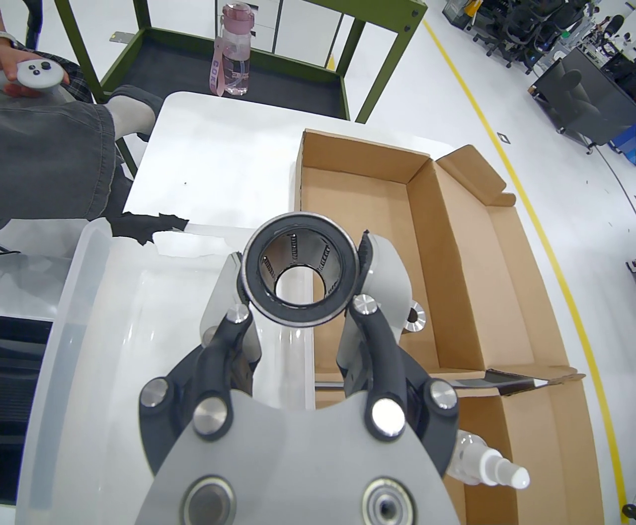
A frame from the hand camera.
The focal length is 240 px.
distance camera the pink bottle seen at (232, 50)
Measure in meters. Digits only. 0.609
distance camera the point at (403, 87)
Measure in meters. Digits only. 1.789
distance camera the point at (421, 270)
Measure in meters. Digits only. 0.363
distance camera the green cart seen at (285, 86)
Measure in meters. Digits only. 0.771
